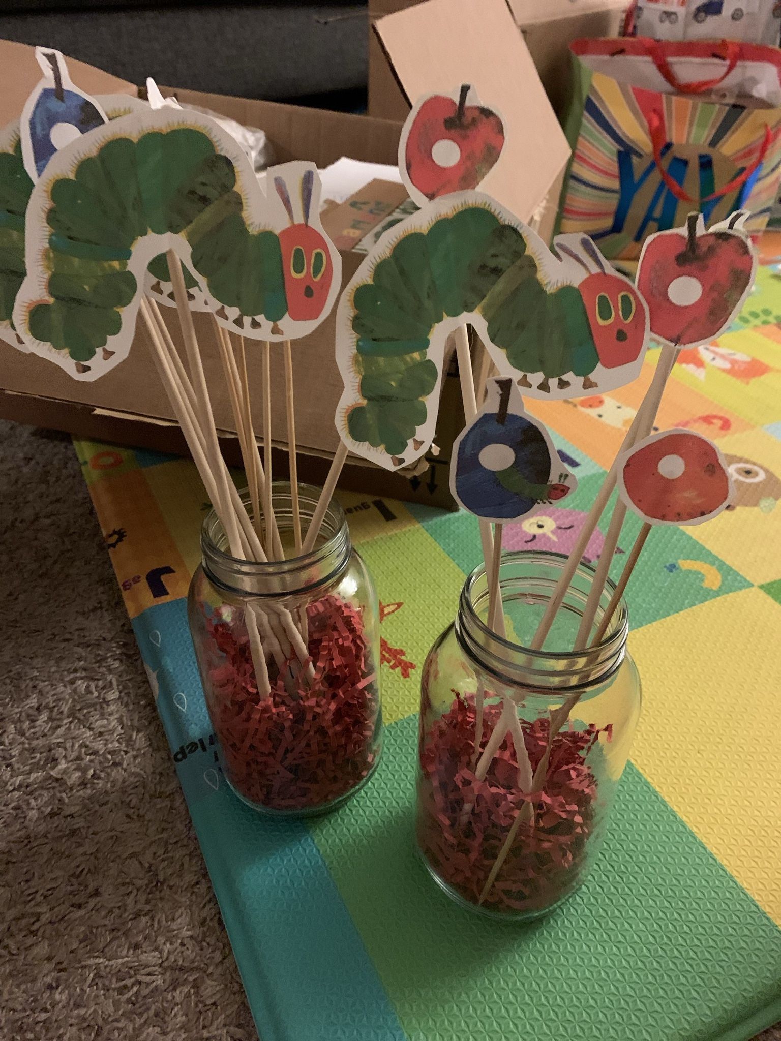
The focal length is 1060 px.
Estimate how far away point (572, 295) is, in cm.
40.1
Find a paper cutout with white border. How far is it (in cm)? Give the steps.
Location: (538, 283)
Edge pixels: (336, 356), (640, 298)
Size in pixels = √((640 - 336)² + (356 - 298)²) = 309 px
Physical size ≈ 11.8 cm
Depth = focal length × physical size / size in pixels = 1060 × 11.8 / 309 = 40.5 cm
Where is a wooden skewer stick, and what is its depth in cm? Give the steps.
Location: (567, 578)
Edge pixels: (483, 898), (666, 344)
Size in pixels = √((666 - 483)² + (898 - 344)²) = 583 px
Physical size ≈ 24.4 cm
Depth = focal length × physical size / size in pixels = 1060 × 24.4 / 583 = 44.4 cm
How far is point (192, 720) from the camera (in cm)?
66.7
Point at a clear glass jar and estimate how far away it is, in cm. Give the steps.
Location: (523, 717)
Edge pixels: (501, 917), (548, 555)
Size in pixels = √((548 - 501)² + (917 - 555)²) = 365 px
Physical size ≈ 18.3 cm
Depth = focal length × physical size / size in pixels = 1060 × 18.3 / 365 = 53.1 cm
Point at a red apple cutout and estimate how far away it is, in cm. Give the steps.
Location: (696, 279)
Edge pixels: (660, 340), (738, 210)
Size in pixels = √((738 - 660)² + (340 - 210)²) = 152 px
Physical size ≈ 5.6 cm
Depth = focal length × physical size / size in pixels = 1060 × 5.6 / 152 = 39.1 cm
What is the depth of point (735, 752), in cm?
65.4
